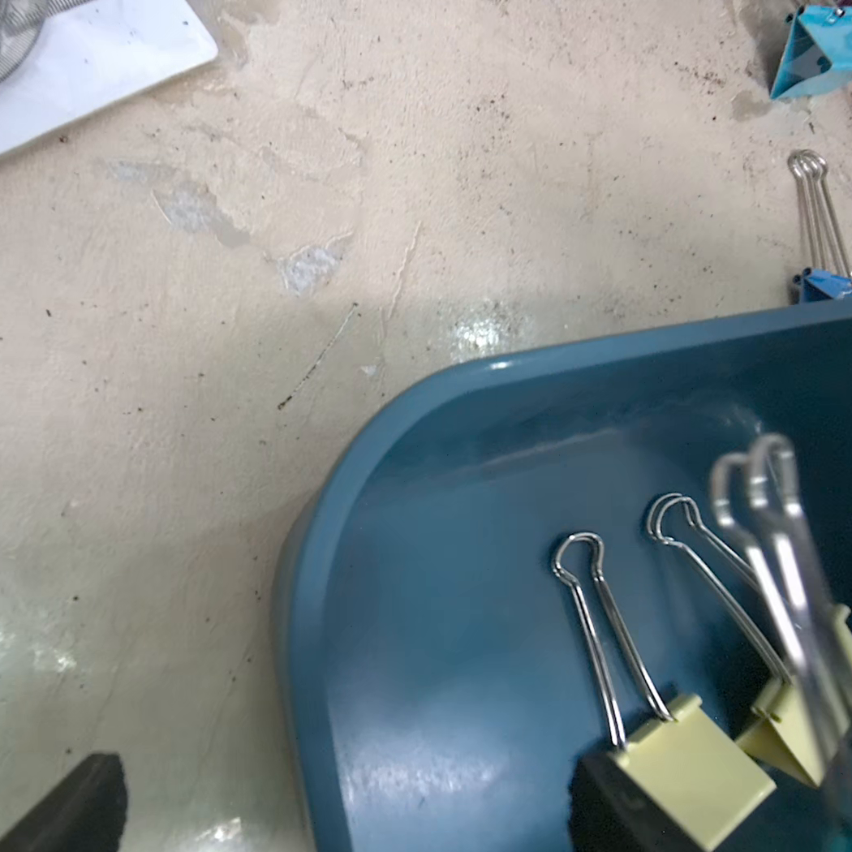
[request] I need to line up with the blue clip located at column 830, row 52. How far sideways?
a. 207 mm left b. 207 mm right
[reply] b
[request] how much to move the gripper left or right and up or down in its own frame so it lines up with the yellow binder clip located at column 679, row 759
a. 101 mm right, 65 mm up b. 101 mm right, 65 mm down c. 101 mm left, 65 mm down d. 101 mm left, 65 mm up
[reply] b
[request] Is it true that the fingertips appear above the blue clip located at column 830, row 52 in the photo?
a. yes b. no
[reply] b
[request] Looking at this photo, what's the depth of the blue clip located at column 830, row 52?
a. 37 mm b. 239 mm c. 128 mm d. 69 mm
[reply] b
